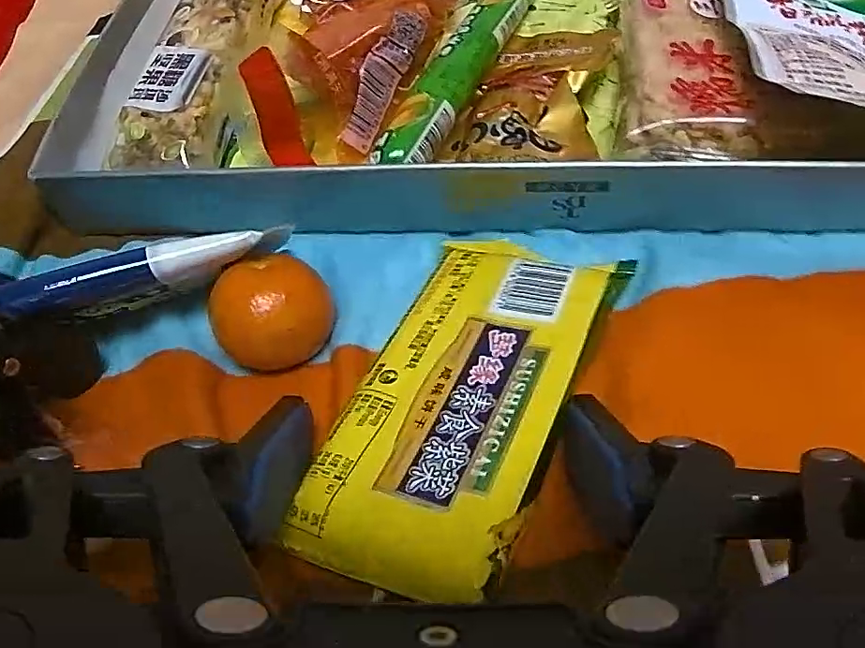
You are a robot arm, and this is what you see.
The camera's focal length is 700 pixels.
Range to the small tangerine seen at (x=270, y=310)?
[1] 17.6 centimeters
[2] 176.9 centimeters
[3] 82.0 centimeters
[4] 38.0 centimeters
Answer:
1
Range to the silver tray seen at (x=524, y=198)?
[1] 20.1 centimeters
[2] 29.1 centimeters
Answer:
1
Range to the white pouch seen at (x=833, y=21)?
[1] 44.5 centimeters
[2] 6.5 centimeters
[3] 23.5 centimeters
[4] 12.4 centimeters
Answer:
3
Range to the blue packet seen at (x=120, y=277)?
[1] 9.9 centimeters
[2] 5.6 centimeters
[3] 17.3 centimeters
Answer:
3
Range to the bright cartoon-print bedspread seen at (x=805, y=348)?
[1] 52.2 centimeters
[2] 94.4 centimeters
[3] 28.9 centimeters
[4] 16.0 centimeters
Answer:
4
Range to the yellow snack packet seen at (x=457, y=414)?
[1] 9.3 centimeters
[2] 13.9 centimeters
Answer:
2
